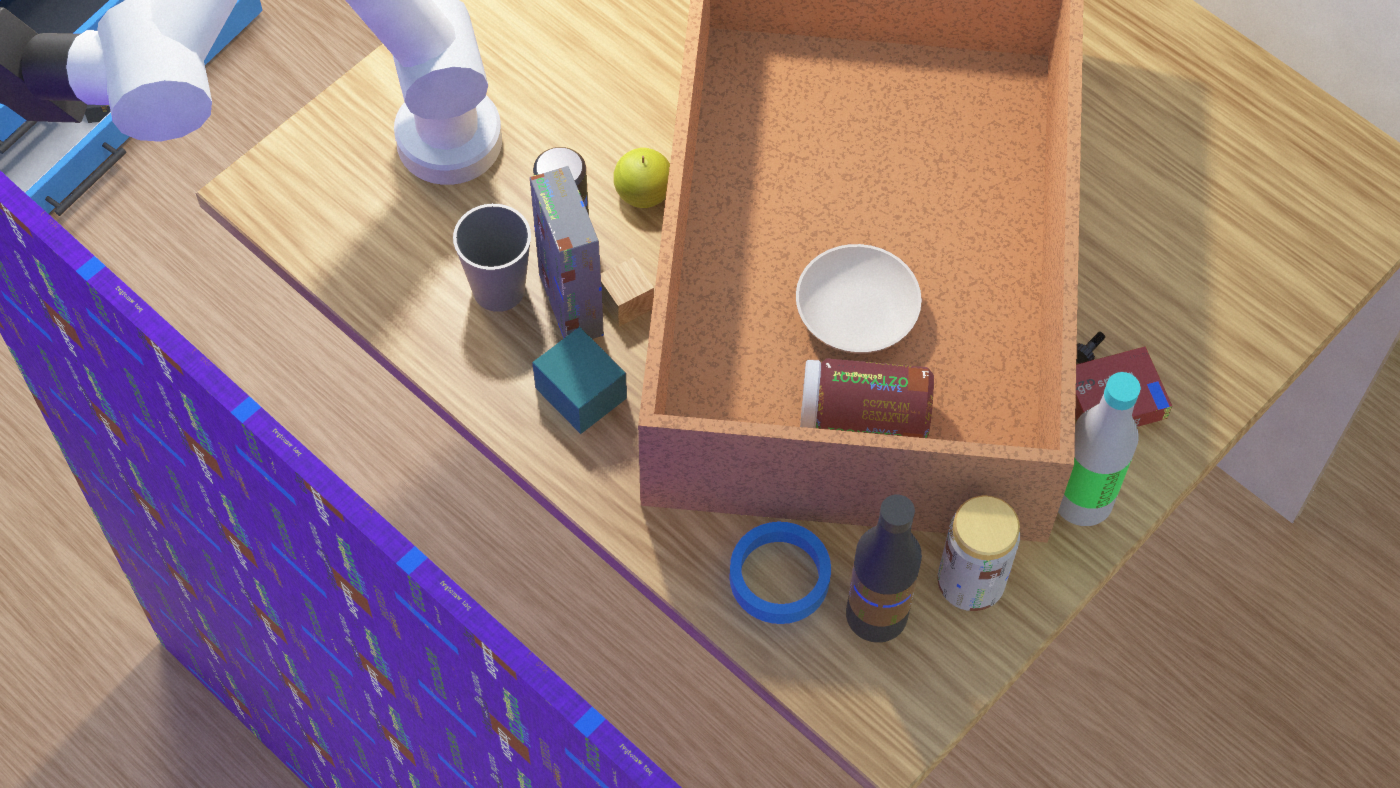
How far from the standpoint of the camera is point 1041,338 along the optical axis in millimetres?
2341

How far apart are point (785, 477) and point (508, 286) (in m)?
0.359

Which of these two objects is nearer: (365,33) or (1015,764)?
(1015,764)

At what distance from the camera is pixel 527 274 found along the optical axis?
2388mm

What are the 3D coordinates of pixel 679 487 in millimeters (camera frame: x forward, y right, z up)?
(2219, -20, -90)

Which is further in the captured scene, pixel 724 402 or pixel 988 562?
pixel 724 402

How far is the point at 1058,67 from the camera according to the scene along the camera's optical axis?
240.9 cm

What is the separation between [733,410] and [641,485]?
0.145 m

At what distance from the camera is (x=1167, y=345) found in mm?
2355

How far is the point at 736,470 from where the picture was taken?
2175 millimetres

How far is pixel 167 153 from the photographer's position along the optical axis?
3.441m

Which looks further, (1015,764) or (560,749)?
(1015,764)

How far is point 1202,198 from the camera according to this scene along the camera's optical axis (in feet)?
8.010

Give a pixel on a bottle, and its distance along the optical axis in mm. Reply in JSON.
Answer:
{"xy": [1102, 453], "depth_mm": 2129}

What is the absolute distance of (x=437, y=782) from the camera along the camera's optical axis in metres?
2.271

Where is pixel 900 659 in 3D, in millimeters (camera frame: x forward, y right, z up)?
(2188, 191, -253)

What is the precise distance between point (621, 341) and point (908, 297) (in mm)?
297

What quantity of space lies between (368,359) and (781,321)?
107.2 centimetres
